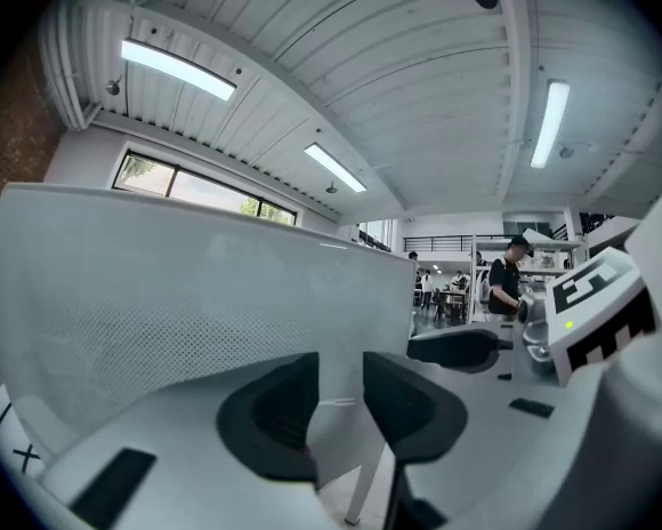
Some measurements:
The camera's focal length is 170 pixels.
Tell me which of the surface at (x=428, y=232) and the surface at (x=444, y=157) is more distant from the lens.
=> The surface at (x=428, y=232)
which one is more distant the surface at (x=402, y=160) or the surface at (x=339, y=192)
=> The surface at (x=339, y=192)
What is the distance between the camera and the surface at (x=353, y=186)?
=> 2.64m
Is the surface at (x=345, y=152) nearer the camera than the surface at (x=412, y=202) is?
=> Yes
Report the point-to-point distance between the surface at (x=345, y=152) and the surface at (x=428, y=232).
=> 3.65m
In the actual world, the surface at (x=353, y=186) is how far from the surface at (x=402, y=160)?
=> 0.86m
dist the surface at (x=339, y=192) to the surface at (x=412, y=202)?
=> 1.67m
